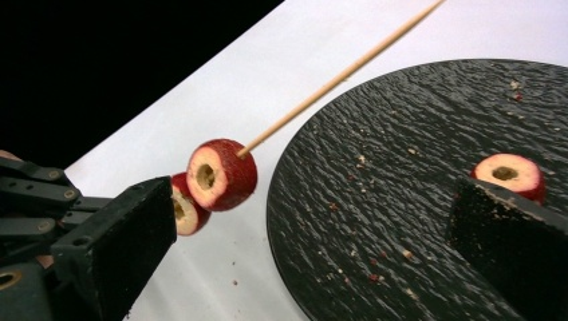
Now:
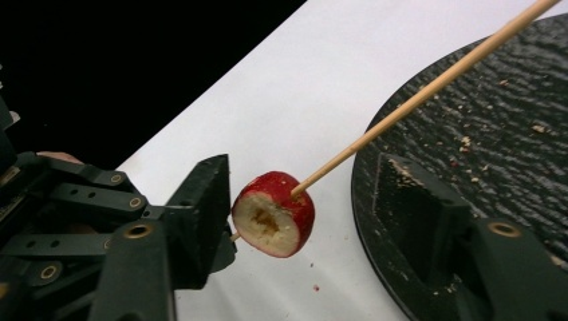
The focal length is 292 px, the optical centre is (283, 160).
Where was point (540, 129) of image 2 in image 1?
[412, 151]
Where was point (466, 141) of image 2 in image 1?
[362, 159]
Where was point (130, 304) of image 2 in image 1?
on the gripper
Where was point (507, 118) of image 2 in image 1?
[393, 141]
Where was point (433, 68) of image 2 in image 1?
[344, 97]
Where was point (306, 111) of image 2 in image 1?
[245, 126]
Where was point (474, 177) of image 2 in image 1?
[364, 188]
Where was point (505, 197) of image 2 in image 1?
[382, 204]
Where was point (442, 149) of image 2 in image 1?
[344, 165]
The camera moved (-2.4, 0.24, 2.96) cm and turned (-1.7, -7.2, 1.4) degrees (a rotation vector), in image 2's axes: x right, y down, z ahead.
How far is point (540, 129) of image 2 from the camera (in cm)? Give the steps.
Same point in image 1: (412, 151)
Lens distortion: small
With the camera's turn undone = (412, 151) rotated by (1.7, 7.2, -1.4) degrees = (459, 138)
Parallax in x = 459 - 540 = -81 px
Pixels from centre = 459 - 283 = 176 px
Depth = (focal length · move right - pixels from centre · move ahead) / parallax = (292 · (-2.4) - 176 · 2.96) / (-81) = (-700.8 - 520.96) / (-81) = -1221.76 / (-81) = 15.1 cm
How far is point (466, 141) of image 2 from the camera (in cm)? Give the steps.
Same point in image 1: (362, 159)
Lens distortion: small
With the camera's turn undone = (362, 159) rotated by (1.7, 7.2, -1.4) degrees = (403, 148)
Parallax in x = 403 - 466 = -63 px
Pixels from centre = 403 - 283 = 120 px
Depth = (focal length · move right - pixels from centre · move ahead) / parallax = (292 · (-2.4) - 120 · 2.96) / (-63) = (-700.8 - 355.2) / (-63) = -1056 / (-63) = 16.8 cm
